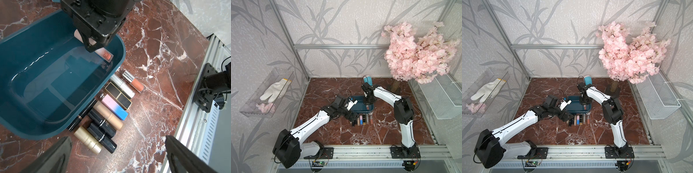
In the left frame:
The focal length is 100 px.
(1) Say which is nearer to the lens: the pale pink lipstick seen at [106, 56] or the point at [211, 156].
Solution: the pale pink lipstick seen at [106, 56]
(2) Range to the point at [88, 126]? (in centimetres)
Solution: 22.4 cm
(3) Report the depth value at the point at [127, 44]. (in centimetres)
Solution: 31.7 cm
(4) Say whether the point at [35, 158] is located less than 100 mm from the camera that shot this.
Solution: no
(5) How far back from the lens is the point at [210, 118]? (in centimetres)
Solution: 33.5 cm
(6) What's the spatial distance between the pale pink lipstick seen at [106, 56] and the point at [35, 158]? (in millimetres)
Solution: 244 mm
